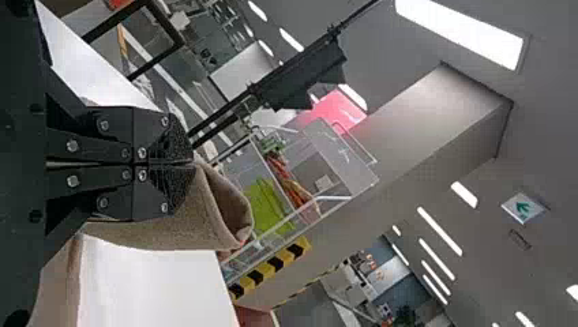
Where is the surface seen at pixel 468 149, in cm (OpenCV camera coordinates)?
(148.0, -11.1, 249.2)

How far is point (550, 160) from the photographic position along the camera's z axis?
229.6 centimetres

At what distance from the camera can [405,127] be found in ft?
8.153

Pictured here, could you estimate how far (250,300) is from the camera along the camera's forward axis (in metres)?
2.567

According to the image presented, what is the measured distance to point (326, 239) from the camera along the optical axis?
2427 millimetres

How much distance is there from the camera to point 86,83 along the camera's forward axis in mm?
656

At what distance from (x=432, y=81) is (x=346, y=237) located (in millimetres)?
1587

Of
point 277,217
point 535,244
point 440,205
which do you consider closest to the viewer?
point 277,217

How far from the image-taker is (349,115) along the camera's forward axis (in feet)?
9.791

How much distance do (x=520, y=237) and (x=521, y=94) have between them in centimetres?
213.7

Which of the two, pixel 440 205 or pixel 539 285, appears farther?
pixel 440 205

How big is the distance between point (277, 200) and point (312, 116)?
4.724 ft

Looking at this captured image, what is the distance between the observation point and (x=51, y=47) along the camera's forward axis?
615 millimetres

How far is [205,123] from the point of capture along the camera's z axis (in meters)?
2.305

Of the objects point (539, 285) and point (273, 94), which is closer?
point (273, 94)

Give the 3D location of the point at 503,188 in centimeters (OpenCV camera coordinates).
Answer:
(223.2, 28.1, 311.6)

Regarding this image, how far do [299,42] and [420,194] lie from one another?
604.1 cm

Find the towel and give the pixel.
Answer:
(205, 210)
